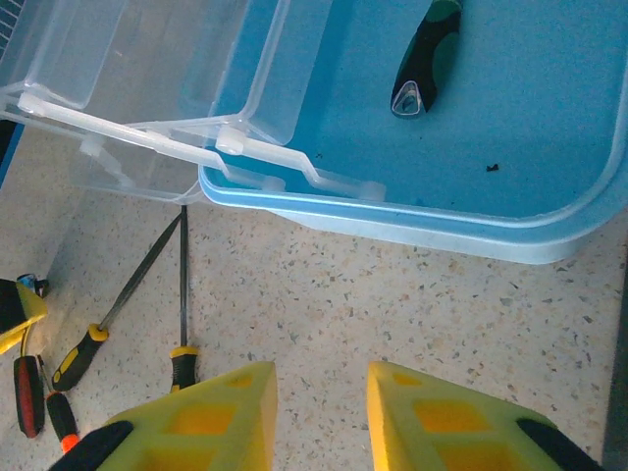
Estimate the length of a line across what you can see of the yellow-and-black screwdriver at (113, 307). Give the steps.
Actual size ≈ 16.7 cm
Endpoints: (57, 390), (177, 216)
Size in the image = √((177 − 57)² + (390 − 216)²) = 211 px
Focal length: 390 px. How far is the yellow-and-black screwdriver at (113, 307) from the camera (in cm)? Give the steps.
Depth = focal length × actual size / size in the image = 390 × 16.7 / 211 = 30.9 cm
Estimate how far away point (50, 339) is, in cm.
34.8
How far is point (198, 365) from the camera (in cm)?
23.8
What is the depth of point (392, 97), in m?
0.187
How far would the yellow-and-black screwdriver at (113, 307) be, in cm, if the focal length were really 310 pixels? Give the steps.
Depth = focal length × actual size / size in the image = 310 × 16.7 / 211 = 24.5 cm
